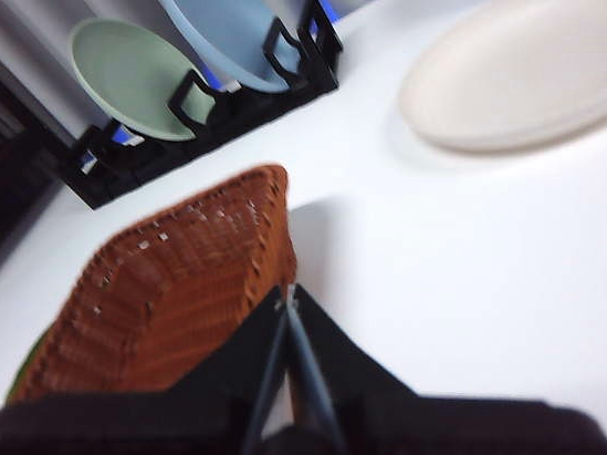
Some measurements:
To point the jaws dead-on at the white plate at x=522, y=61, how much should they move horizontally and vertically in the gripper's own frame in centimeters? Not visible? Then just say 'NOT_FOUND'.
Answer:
right by 18.8 and up by 3.3
